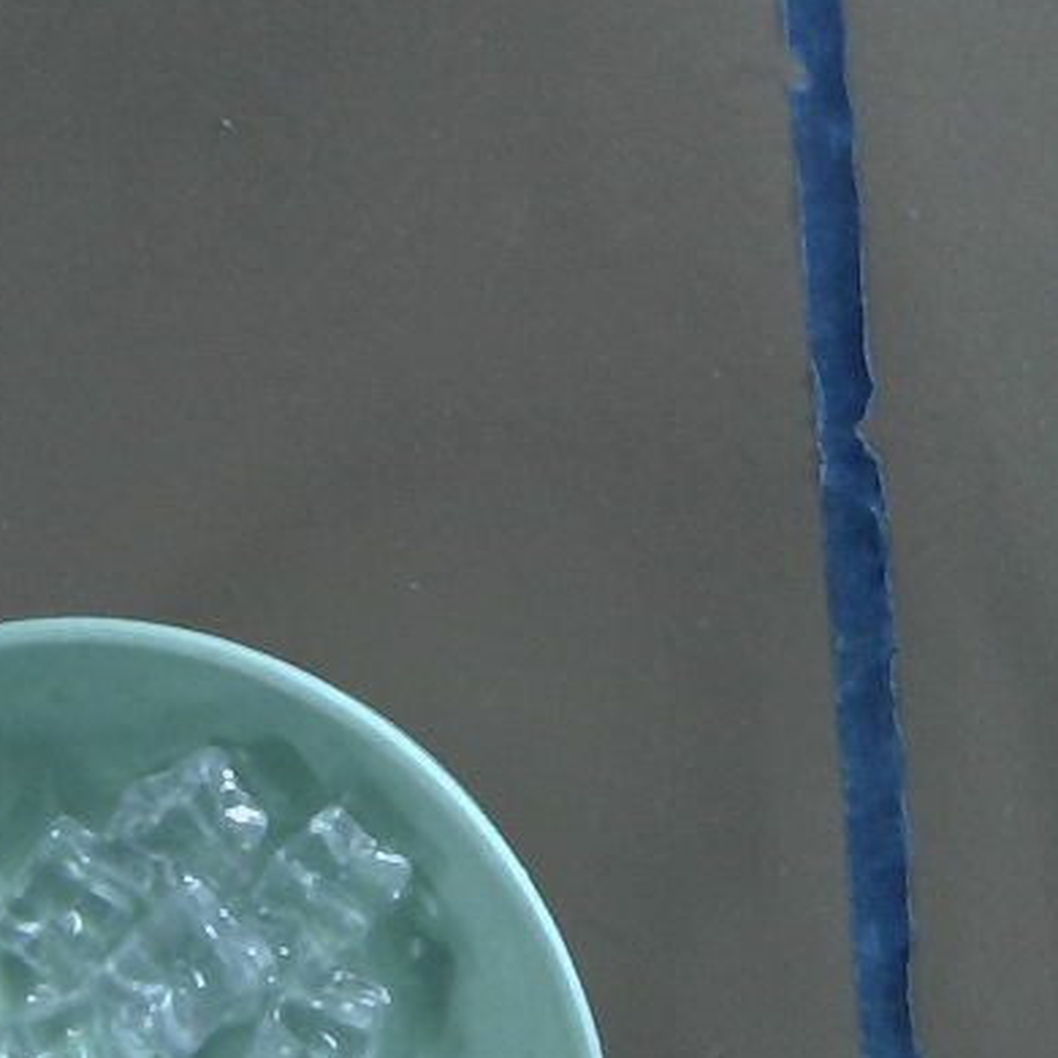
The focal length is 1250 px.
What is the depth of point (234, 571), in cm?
21.4
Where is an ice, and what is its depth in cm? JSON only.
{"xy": [332, 883], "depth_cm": 20.2}
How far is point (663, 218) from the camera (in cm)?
20.4
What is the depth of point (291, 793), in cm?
19.4
